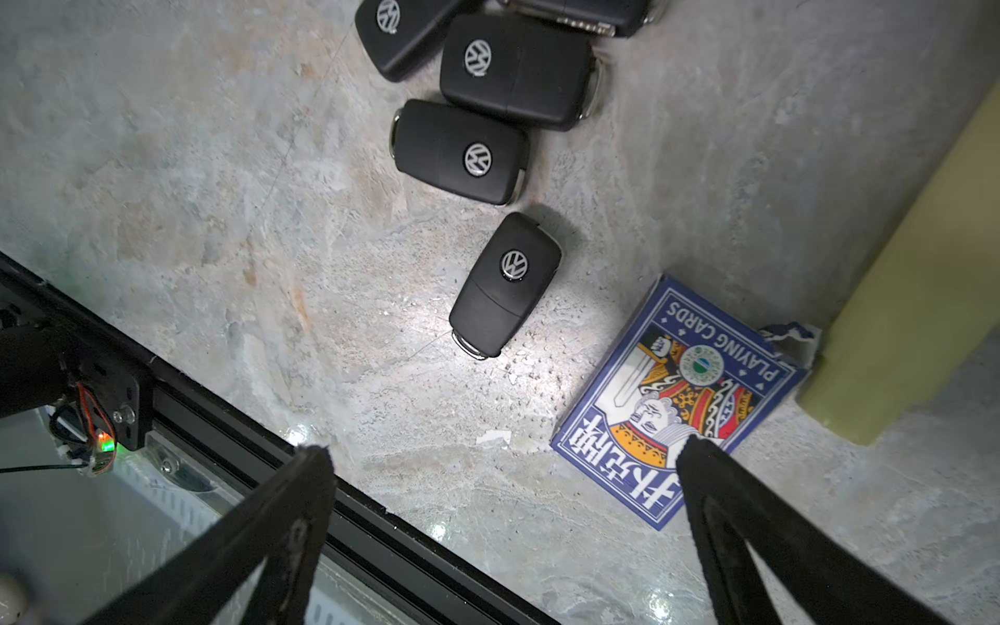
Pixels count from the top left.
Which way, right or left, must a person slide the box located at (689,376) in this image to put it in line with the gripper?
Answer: left
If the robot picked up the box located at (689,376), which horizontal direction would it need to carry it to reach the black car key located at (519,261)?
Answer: left
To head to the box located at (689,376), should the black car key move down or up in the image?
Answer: down
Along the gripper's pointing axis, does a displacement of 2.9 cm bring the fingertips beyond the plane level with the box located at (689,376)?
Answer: no
